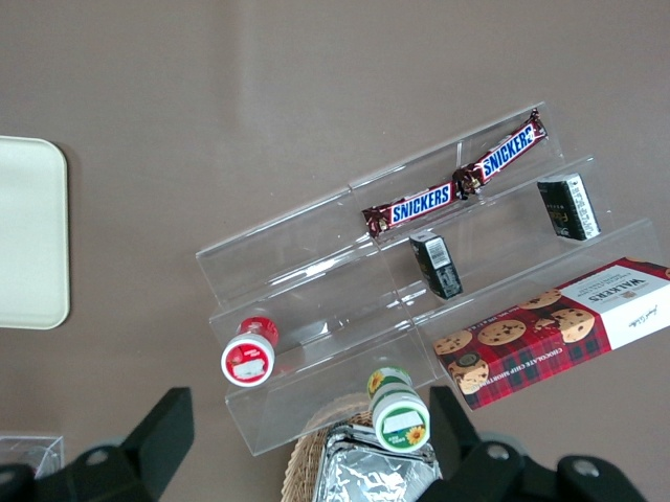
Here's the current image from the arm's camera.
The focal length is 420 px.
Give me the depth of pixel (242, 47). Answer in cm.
roughly 54.3 cm
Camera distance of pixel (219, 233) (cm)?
roughly 56.9 cm
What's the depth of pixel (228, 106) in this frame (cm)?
roughly 55.2 cm
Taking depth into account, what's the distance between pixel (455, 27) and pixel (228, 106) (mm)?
roughly 318 mm
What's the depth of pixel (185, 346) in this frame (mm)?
roughly 587 mm
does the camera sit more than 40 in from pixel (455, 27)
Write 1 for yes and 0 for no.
0
